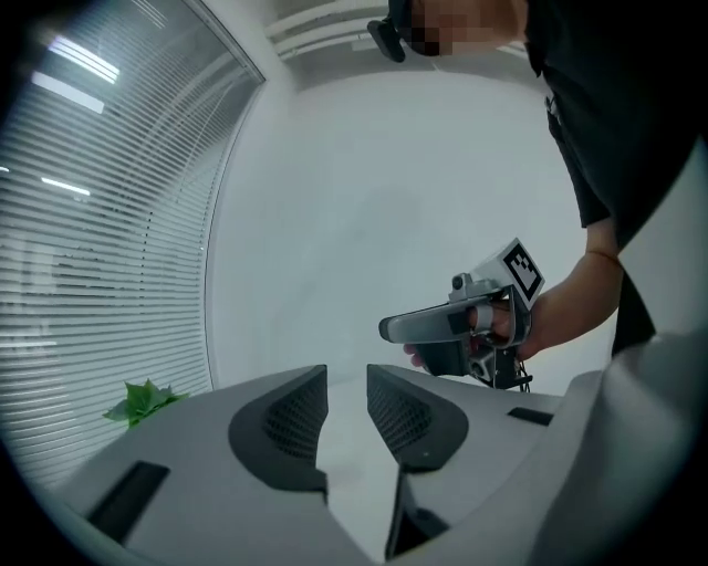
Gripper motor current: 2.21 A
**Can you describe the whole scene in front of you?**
A person in dark clothing stands at the right of a bright room, holding a grey handheld device with a black-and-white marker on it in front of a plain white wall. On the left is a window with horizontal blinds and some green leaves near its bottom. Your own two gripper jaws, with dark textured pads, reach in from the bottom of the view.

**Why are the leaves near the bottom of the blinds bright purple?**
The leaves near the bottom of the blinds are green, not purple.

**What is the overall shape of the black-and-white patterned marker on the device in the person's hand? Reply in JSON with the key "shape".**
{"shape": "square"}

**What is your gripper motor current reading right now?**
Your gripper motor current reads 2.21 A.

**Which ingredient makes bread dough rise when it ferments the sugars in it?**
Yeast

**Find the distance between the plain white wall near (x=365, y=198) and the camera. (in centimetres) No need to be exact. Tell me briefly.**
Approximately 60 cm.

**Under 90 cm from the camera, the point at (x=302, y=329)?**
Yes

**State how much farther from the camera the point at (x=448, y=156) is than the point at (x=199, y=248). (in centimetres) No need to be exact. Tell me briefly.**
Depth difference is 8 cm.

